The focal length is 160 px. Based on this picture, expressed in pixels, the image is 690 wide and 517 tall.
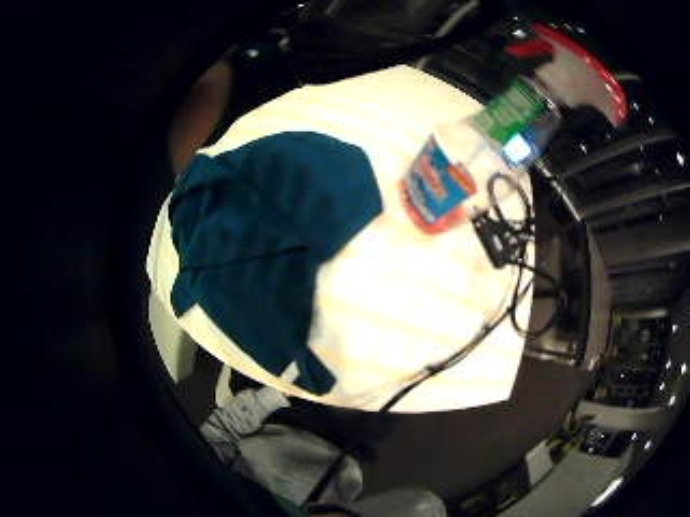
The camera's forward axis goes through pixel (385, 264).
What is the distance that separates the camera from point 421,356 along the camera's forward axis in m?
0.195

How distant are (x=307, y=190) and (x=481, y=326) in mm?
313

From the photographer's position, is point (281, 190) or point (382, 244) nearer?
point (281, 190)

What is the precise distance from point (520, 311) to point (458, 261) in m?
0.205

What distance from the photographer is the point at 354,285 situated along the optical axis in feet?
0.646

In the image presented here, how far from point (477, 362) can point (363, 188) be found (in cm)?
32.1

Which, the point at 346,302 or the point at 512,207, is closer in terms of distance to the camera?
the point at 346,302

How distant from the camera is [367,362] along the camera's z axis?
0.178m

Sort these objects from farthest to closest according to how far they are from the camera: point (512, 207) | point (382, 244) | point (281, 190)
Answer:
point (512, 207) → point (382, 244) → point (281, 190)

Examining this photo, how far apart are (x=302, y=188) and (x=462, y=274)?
246mm

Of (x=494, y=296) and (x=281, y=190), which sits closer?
(x=281, y=190)

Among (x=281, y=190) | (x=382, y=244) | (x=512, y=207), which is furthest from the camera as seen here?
(x=512, y=207)

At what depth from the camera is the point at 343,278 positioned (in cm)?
19.6

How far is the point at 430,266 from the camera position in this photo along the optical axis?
8.84 inches

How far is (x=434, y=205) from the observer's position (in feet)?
0.554

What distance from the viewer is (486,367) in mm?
226

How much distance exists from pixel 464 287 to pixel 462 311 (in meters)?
0.036

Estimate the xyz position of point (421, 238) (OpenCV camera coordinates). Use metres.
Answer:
(0.051, -0.037, 0.229)

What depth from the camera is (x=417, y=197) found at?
184 mm

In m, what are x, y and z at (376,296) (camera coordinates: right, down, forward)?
(-0.012, 0.039, 0.199)

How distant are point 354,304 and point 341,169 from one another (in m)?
0.168

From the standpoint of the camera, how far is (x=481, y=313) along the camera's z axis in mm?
233

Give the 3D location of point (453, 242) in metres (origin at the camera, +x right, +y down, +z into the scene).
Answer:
(0.105, -0.034, 0.242)
